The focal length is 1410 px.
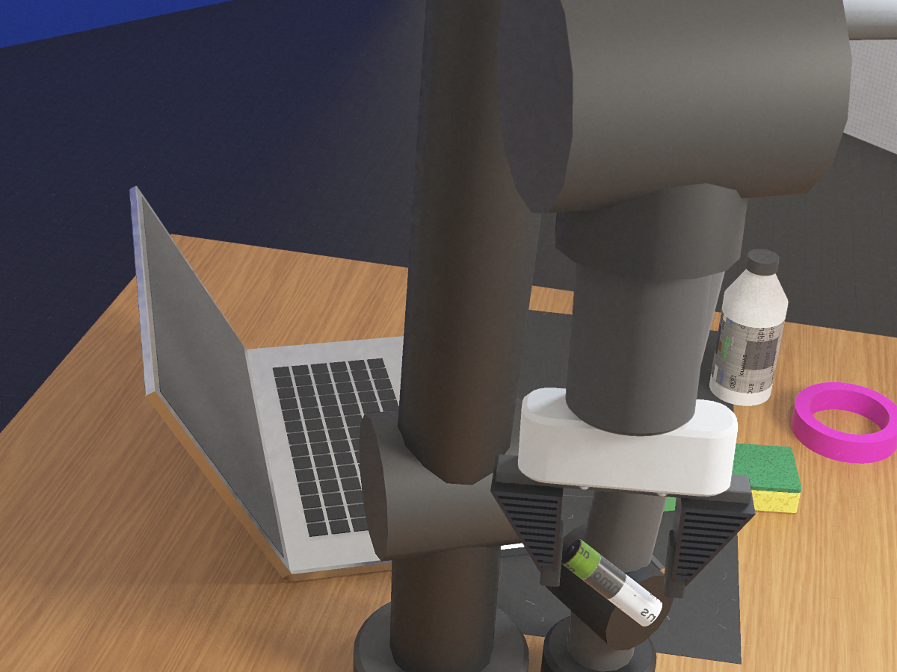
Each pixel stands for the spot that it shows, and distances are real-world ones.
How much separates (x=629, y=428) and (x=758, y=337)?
0.80 meters

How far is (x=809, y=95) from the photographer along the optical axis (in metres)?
0.52

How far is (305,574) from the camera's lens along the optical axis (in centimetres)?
115.0

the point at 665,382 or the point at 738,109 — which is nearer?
the point at 738,109

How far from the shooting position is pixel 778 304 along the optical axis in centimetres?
134.9

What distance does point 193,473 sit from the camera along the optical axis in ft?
4.18

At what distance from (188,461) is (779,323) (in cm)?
57.5

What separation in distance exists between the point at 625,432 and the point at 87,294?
2659mm

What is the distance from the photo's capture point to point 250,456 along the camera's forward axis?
1211 millimetres

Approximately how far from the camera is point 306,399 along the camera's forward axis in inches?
53.36

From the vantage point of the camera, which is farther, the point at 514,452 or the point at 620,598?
the point at 514,452

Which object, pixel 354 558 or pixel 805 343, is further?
pixel 805 343

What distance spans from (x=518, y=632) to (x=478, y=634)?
0.232ft

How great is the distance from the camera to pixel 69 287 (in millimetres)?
3119

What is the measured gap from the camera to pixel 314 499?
4.020ft

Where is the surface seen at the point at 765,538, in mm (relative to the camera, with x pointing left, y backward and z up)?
(-275, -1226, -176)

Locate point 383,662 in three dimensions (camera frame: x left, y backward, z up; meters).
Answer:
(0.047, -1.032, -0.239)
